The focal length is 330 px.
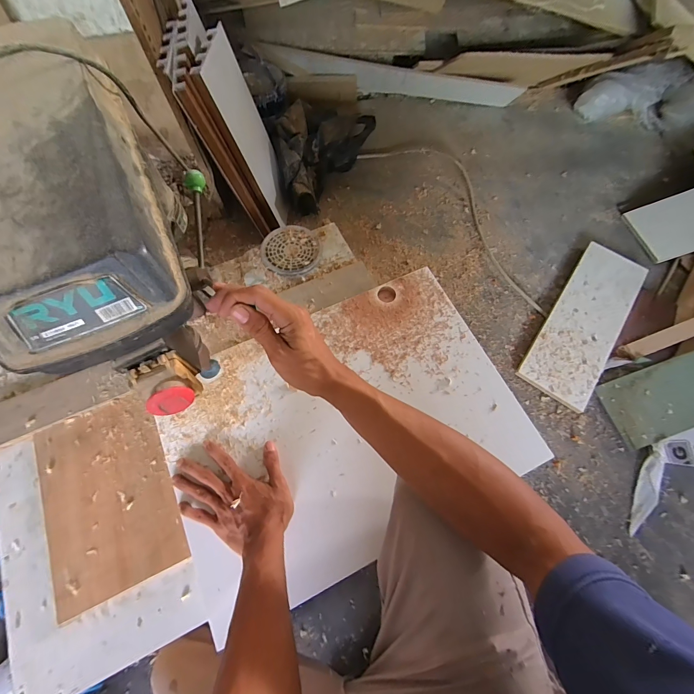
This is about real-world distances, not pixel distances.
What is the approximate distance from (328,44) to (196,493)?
52.71 inches

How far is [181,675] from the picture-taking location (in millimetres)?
482

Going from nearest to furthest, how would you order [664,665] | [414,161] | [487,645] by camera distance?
1. [664,665]
2. [487,645]
3. [414,161]

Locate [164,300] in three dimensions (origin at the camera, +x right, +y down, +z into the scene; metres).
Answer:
(-0.144, -0.037, 0.261)

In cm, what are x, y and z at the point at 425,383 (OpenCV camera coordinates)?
(13.3, 6.1, 55.9)

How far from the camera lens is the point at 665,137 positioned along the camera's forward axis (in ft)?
3.745

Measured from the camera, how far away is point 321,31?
1.044m

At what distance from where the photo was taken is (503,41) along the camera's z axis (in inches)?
44.02

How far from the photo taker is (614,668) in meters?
0.196

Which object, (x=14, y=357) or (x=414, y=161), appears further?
(x=414, y=161)

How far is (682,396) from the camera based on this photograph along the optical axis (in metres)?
0.750

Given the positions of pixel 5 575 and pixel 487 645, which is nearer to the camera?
pixel 487 645

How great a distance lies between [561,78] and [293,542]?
1564 millimetres

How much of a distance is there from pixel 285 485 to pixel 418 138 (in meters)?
1.169

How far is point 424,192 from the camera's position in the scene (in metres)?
1.033

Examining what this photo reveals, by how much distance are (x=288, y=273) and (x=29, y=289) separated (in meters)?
0.452

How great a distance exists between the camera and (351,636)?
24.73 inches

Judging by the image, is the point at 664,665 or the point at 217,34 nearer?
the point at 664,665

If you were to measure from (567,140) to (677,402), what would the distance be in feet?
3.012

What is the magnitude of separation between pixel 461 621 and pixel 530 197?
114.9cm

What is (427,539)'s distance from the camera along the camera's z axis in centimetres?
35.5

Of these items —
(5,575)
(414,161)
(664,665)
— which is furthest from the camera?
(414,161)

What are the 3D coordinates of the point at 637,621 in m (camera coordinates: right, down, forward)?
(0.183, 0.173, 0.208)
